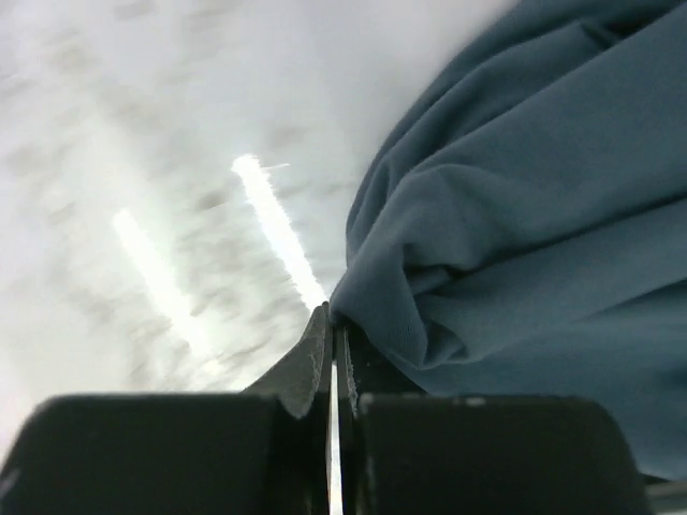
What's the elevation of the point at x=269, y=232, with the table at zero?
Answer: approximately 0.0 inches
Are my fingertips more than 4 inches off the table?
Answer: no
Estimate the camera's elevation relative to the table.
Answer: approximately 7.5 inches
